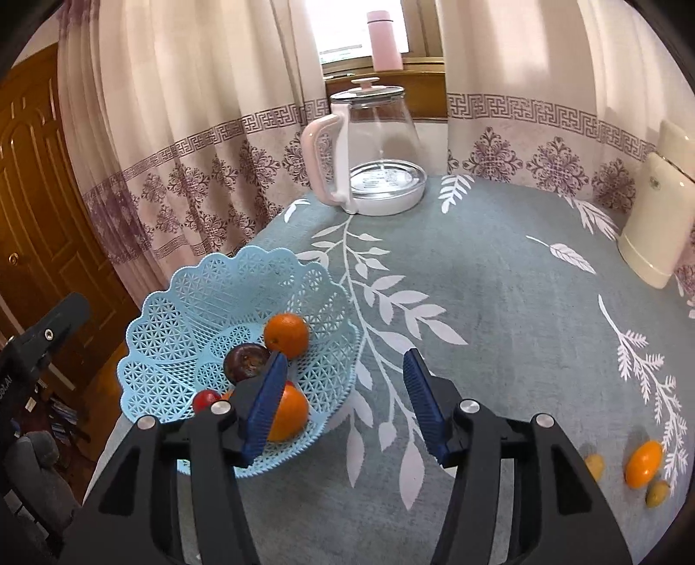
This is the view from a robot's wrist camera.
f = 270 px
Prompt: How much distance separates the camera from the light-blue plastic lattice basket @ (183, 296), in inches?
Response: ~9.6 in

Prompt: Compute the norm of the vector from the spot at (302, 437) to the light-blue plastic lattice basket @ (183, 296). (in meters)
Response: ~0.192 m

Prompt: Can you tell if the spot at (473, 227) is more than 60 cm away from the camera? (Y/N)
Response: N

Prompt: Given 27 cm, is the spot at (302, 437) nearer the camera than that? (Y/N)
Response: Y

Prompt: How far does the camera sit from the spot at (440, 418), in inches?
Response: ~2.8 in

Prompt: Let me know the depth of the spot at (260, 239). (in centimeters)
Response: ~37.6 cm

